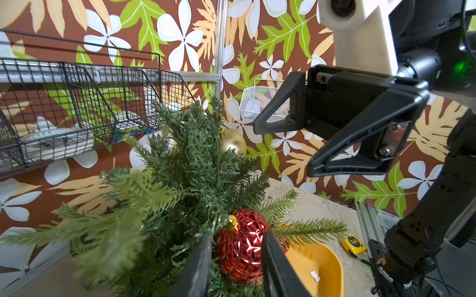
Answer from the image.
Reaching the faceted red ornament at pixel (238, 243) means the fingers travel 0.1 cm to the right, 3.6 cm down and 2.3 cm forward.
